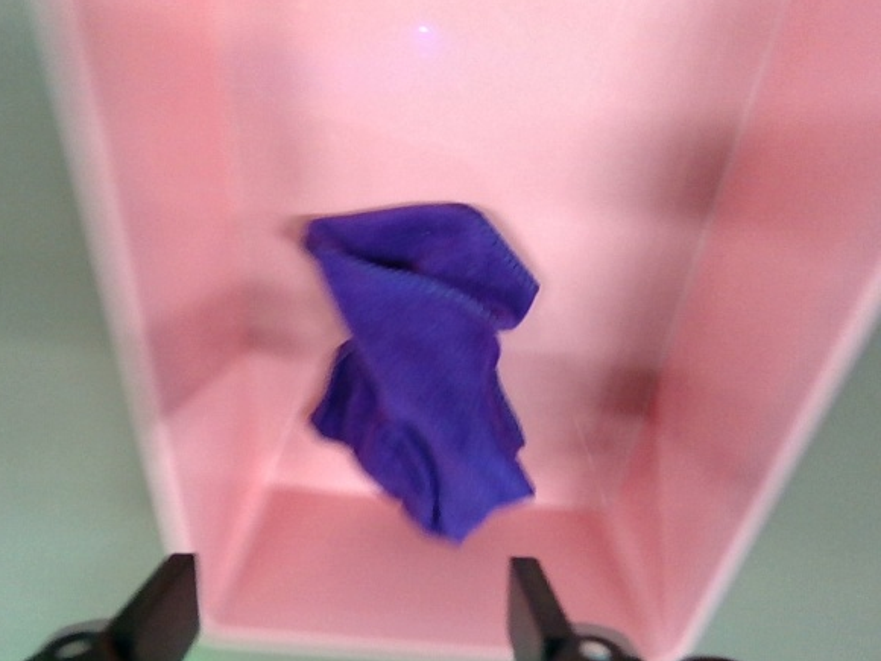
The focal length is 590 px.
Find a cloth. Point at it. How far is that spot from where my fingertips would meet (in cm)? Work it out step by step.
Where the fingertips would meet: pixel (359, 575), depth ≈ 16.4 cm
Cloth: pixel (426, 359), depth ≈ 25.8 cm
Forward = object depth − fingertip depth = 25.8 − 16.4 = 9.4 cm
Right of the fingertips ≈ 2.3 cm
Down from the fingertips ≈ -6.0 cm
Distance = √(forward² + right² + down²) = √(9.4² + 2.3² + (-6.0)²) = 11.4 cm
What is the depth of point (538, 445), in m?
0.344
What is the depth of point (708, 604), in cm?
26.2
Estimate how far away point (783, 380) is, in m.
0.215
